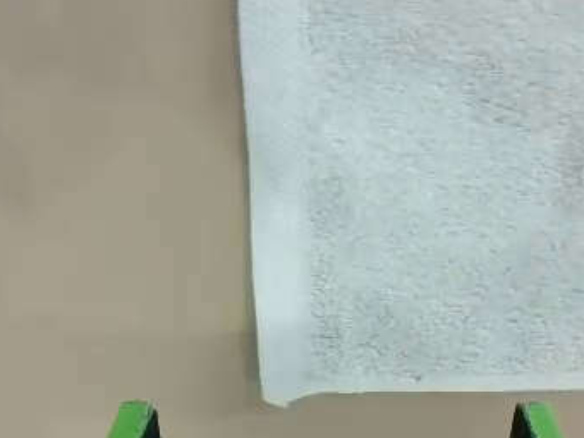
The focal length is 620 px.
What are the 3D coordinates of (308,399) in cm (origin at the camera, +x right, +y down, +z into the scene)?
(0.5, 6.3, 21.0)

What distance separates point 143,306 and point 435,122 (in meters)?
0.110

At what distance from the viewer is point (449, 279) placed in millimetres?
192

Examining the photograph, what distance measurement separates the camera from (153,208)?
0.618 ft

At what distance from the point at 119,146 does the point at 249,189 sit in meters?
0.042

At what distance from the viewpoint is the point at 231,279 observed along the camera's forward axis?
19.5 centimetres

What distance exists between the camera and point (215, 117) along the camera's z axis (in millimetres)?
178

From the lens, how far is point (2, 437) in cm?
22.4

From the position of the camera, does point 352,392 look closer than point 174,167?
No

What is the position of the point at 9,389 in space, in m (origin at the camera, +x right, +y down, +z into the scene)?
(-0.109, 0.064, 0.215)

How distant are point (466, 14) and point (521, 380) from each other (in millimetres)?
126

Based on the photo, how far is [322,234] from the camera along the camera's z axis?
18.9 cm

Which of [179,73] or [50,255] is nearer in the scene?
[179,73]

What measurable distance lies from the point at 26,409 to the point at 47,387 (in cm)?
1.7

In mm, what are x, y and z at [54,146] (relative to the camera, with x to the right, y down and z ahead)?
(-74, -23, 183)

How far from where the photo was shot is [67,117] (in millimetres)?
179

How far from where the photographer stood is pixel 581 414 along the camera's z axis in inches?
8.24

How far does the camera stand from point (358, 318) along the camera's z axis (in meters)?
0.198

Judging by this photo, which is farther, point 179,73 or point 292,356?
point 292,356

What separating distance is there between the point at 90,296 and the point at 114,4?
0.095 meters

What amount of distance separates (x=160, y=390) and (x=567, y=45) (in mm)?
176
